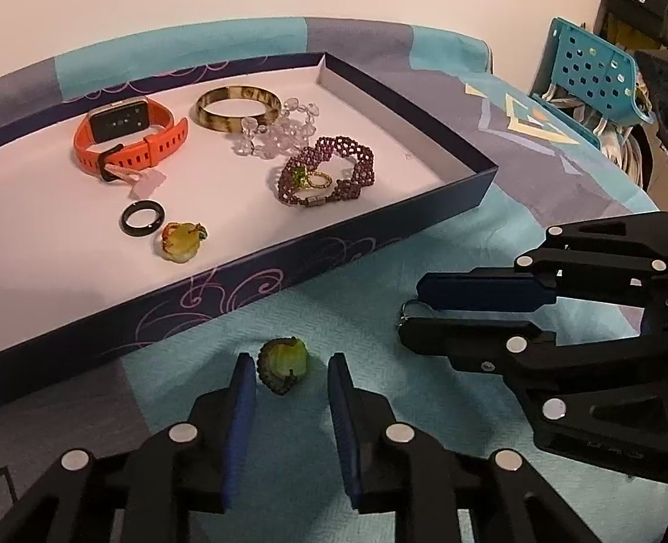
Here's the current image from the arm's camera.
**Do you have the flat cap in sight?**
No

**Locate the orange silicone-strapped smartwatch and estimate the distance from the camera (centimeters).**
(128, 135), 20.2 cm

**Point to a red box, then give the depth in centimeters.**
Can't see any red box

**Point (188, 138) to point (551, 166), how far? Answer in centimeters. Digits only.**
31.2

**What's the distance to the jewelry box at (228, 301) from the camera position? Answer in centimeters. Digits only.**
13.1

